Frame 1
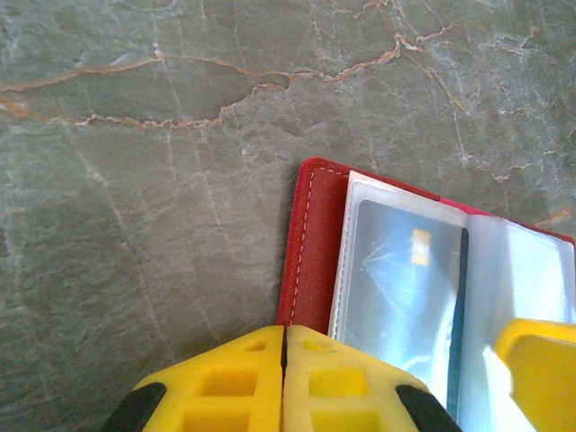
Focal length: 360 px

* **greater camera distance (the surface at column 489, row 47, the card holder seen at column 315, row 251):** The surface at column 489, row 47.
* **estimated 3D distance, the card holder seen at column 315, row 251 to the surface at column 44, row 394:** 6.8 centimetres.
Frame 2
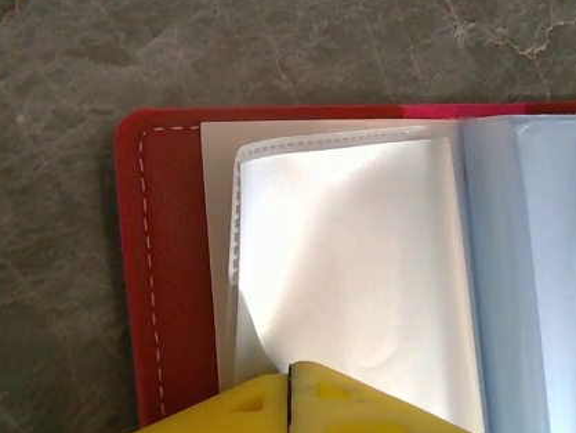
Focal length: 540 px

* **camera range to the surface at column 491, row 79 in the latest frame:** 13.2 centimetres.
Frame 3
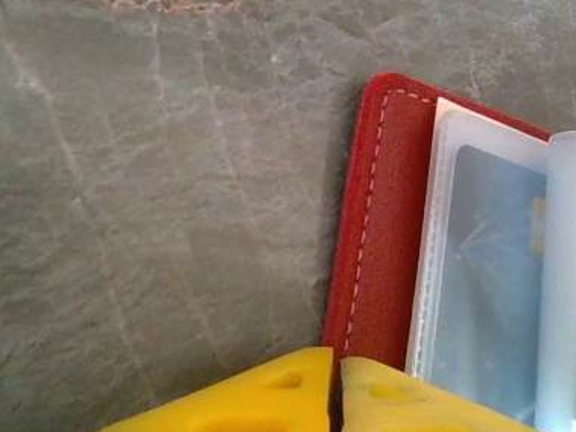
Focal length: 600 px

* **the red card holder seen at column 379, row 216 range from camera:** 10.0 centimetres.
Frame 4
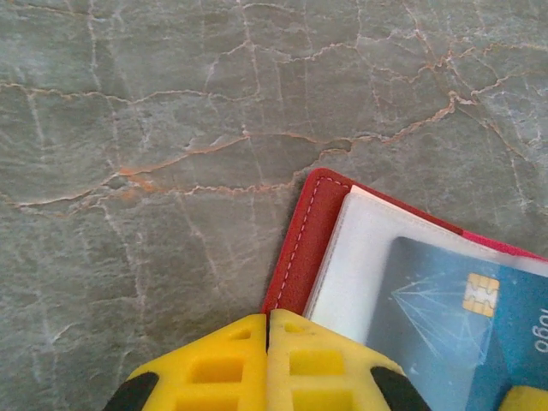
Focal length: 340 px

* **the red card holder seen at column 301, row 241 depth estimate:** 10.3 centimetres.
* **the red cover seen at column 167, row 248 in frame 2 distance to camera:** 8.9 centimetres.
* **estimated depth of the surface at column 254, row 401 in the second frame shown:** 8.0 centimetres.
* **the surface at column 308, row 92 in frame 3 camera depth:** 9.9 centimetres.
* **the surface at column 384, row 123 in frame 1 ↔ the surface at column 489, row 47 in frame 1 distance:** 8.4 centimetres.
